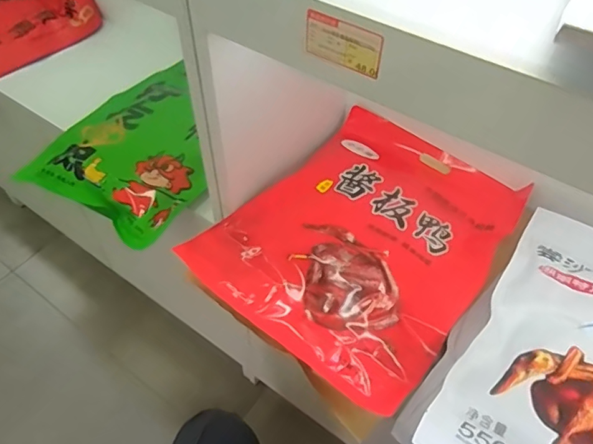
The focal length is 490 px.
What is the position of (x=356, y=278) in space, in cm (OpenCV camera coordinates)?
(7.6, 7.2, 61.4)

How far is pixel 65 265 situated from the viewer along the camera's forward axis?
1423 millimetres

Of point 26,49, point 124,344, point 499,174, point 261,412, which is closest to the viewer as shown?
point 499,174

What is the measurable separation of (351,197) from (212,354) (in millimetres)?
693

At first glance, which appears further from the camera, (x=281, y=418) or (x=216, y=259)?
(x=281, y=418)

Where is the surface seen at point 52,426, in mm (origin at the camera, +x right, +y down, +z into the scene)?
(-547, 458, 1090)

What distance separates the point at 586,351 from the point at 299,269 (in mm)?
348

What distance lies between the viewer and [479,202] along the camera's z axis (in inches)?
29.04

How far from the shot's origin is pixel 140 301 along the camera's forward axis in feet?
4.267

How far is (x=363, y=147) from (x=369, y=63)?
0.422 metres

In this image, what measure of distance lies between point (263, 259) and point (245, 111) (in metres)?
0.192

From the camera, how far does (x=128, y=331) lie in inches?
51.25

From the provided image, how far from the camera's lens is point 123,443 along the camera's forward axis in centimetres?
102.9

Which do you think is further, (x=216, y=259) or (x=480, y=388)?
(x=216, y=259)

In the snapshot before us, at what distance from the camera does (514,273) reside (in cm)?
63.8

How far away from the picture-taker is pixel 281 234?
65.9 centimetres

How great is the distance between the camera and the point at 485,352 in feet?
1.860

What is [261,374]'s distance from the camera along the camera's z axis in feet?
3.649

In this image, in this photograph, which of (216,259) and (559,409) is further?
(216,259)

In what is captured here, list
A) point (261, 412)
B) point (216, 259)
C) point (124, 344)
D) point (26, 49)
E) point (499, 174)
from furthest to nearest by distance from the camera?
1. point (124, 344)
2. point (261, 412)
3. point (26, 49)
4. point (499, 174)
5. point (216, 259)

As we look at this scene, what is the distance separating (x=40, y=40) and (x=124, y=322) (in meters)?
0.717

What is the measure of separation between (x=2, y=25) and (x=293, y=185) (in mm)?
791

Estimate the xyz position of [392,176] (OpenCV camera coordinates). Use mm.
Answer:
(150, -71, 763)
